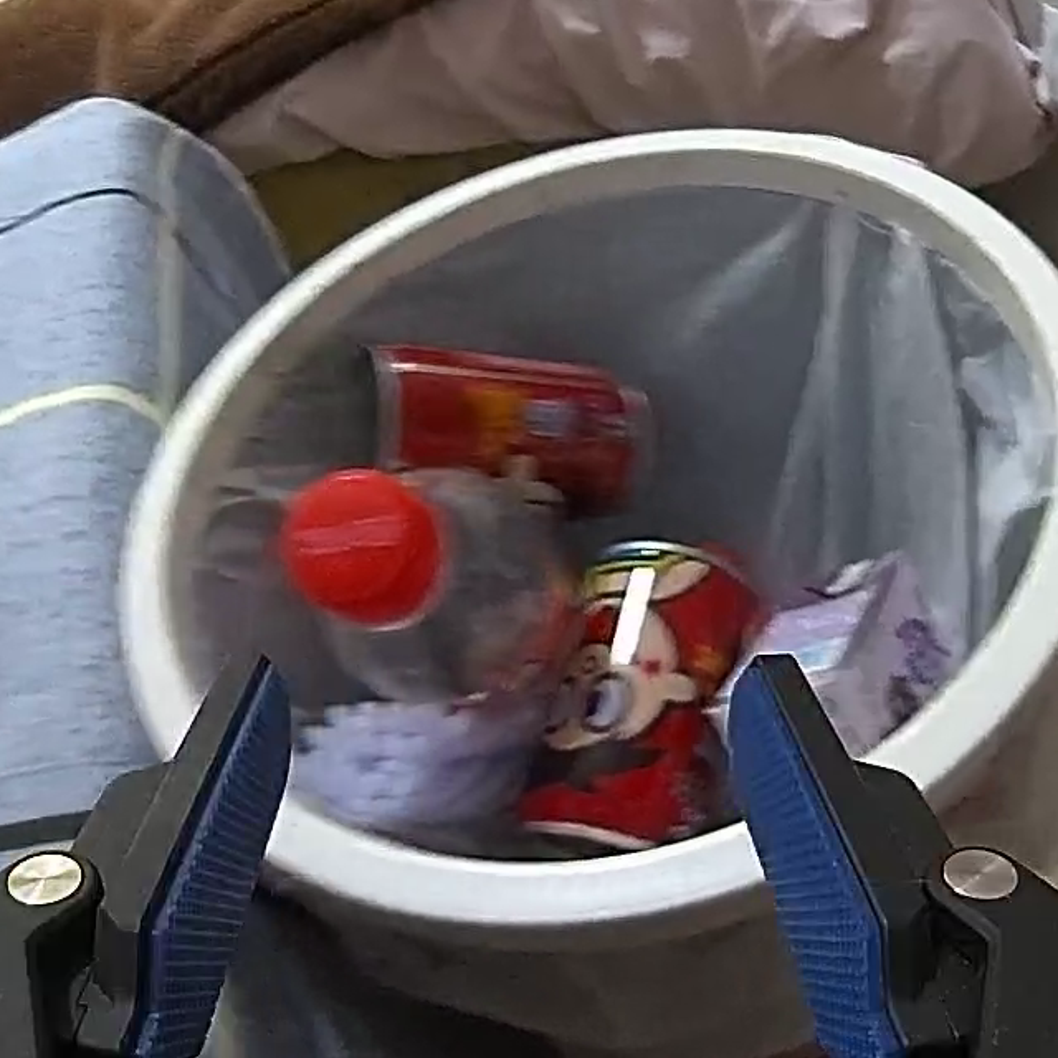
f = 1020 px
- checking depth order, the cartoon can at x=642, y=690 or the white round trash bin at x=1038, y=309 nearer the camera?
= white round trash bin
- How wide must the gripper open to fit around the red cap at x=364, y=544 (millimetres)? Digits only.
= 35
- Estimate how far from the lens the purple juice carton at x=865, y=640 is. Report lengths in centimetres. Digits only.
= 23.9
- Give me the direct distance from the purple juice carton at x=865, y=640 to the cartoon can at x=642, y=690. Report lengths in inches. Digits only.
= 2.3
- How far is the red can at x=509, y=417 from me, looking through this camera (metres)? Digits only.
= 0.301
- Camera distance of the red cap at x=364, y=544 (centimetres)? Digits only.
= 20.1
